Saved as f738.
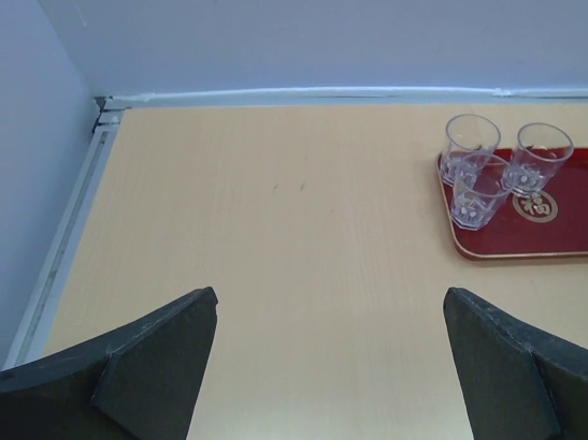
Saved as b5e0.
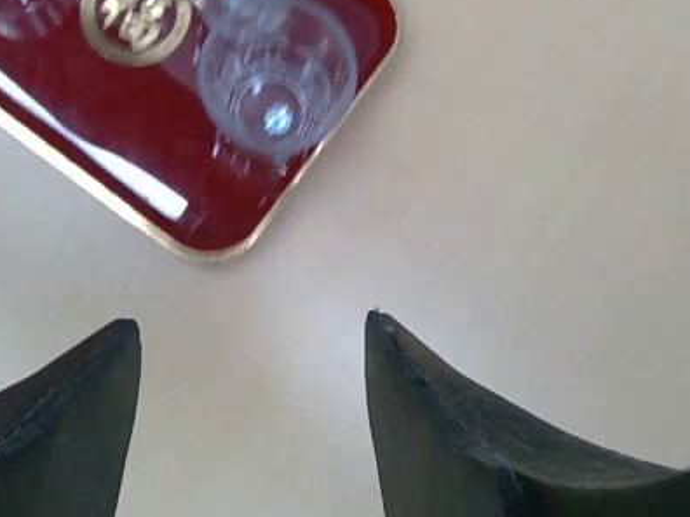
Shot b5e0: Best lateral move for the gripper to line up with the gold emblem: left.
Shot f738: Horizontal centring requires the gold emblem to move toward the left.
